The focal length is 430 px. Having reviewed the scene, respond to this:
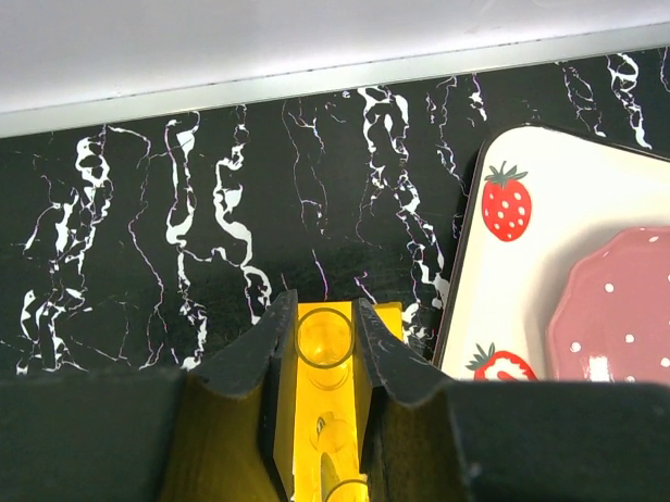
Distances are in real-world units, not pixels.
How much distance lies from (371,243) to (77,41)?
9.98 inches

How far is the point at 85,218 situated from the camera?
325mm

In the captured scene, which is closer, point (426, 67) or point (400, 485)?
point (400, 485)

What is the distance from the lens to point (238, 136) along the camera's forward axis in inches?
13.47

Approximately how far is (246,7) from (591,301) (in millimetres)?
323

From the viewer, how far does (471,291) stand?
0.315 m

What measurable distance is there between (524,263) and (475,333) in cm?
6.7

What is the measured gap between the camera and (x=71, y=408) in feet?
0.106

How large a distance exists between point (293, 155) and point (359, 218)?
0.074 metres

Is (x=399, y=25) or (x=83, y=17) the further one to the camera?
(x=399, y=25)

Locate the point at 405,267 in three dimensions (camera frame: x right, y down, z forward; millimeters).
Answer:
(53, 13, 324)

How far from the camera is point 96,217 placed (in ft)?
1.066

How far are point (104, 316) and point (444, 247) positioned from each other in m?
0.260

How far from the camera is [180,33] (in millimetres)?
304

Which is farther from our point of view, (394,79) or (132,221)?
(394,79)

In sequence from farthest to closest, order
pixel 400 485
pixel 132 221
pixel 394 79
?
pixel 394 79
pixel 132 221
pixel 400 485

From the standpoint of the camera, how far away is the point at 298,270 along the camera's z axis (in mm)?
321

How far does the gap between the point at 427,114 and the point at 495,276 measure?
143 mm

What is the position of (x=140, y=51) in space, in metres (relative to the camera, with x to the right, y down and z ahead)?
(-0.145, -0.149, 0.314)

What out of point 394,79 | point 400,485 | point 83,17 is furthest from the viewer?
point 394,79

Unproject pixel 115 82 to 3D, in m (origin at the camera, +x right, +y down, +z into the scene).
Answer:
(-0.178, -0.137, 0.342)

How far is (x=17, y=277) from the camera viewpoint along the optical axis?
0.314 meters

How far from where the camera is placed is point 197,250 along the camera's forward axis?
1.056ft
